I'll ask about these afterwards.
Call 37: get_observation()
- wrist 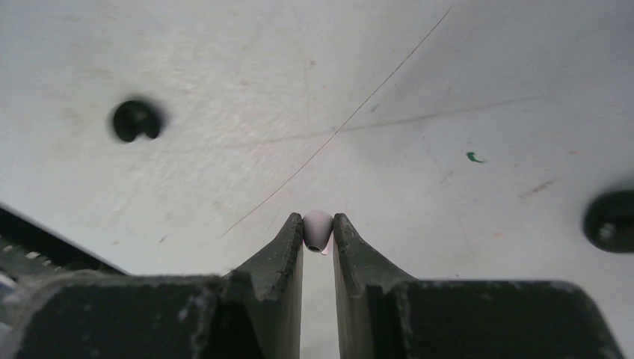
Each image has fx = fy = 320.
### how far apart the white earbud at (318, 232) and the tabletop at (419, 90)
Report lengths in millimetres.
about 88 mm

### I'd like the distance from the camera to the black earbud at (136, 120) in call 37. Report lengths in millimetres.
about 176 mm

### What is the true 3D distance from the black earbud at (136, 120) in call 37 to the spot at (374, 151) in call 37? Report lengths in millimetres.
about 133 mm

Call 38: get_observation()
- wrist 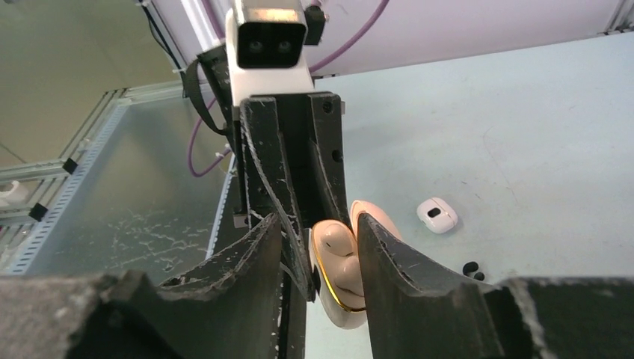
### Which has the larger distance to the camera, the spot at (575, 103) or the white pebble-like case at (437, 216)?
the spot at (575, 103)

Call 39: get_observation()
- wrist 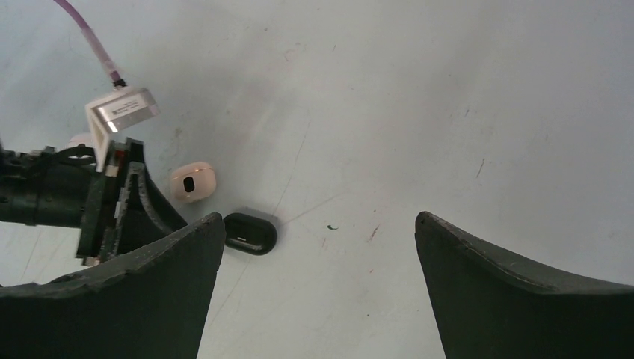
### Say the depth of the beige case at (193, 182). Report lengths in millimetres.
about 372 mm

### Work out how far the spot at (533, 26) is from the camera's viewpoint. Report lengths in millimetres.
about 406 mm

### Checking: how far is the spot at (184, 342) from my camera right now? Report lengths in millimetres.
about 106 mm

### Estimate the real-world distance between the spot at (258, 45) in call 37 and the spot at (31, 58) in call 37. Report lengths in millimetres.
about 122 mm

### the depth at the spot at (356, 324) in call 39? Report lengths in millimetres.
about 328 mm

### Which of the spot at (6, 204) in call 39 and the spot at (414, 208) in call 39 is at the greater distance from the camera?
the spot at (414, 208) in call 39

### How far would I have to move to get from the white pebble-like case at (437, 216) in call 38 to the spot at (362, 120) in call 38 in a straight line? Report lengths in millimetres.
about 270 mm

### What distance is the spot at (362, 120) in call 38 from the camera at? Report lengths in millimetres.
about 645 mm

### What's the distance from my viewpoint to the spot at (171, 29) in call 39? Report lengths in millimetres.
about 476 mm

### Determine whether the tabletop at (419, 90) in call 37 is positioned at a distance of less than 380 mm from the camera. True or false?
true

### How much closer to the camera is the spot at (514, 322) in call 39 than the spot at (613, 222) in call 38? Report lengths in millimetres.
350 mm

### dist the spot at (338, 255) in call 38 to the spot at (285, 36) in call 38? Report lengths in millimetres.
about 134 mm

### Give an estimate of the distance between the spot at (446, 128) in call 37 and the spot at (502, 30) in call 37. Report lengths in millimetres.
about 51 mm

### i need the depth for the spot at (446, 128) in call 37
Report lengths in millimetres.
about 173 mm

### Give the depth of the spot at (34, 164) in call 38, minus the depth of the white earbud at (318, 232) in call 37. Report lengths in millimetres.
582 mm

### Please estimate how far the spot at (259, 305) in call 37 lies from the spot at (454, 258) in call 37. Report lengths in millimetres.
about 212 mm

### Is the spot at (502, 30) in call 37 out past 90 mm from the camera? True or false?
true

